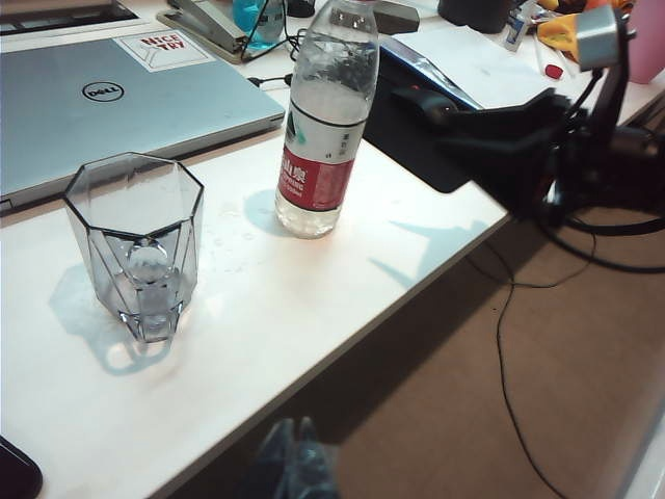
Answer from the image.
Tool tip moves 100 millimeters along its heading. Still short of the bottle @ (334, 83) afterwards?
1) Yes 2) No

1)

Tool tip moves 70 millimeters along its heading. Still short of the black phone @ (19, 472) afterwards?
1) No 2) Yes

2)

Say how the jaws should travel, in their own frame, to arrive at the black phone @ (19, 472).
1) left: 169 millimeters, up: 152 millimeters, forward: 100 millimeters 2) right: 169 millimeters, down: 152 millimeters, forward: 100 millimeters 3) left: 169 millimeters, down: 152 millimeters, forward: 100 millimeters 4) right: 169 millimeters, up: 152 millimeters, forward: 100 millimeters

3)

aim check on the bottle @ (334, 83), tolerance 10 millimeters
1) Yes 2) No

2)

